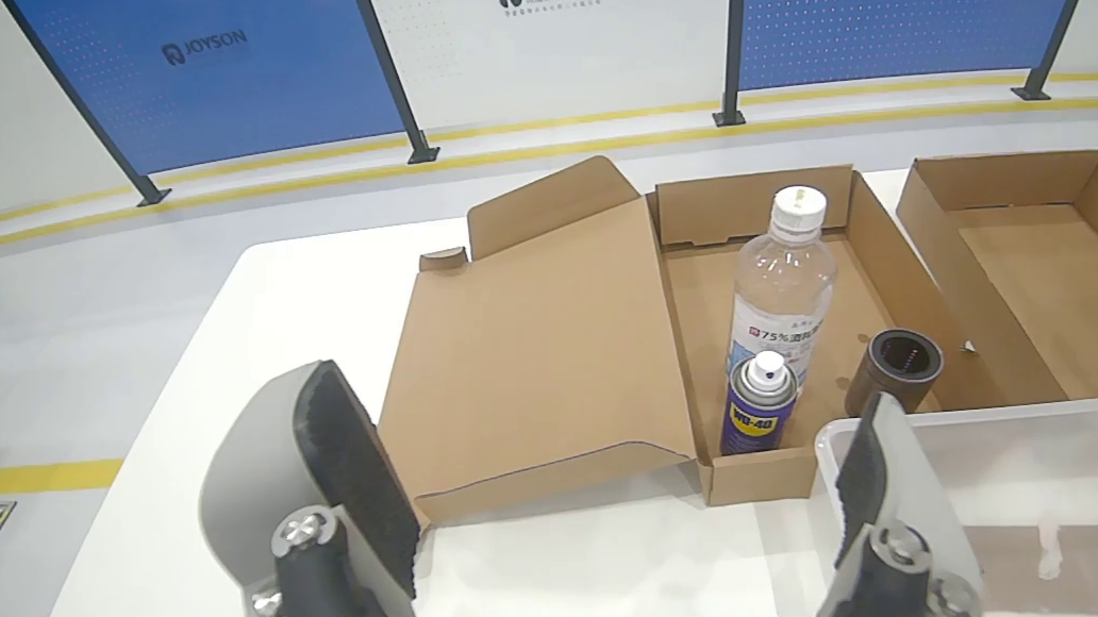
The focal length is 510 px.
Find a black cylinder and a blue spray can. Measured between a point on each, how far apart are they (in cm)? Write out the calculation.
Black cylinder: pixel (896, 370), depth ≈ 35.2 cm
Blue spray can: pixel (755, 404), depth ≈ 32.1 cm
Gap across the image ≈ 11.0 cm
Depth gap = 35.2 - 32.1 = 3.1 cm
Straight-line distance = √(gap across the image² + depth gap²) = √(11.0² + 3.1²) = 11.4 cm
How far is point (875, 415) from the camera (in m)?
0.11
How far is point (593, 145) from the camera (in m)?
2.32
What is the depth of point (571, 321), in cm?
44.6
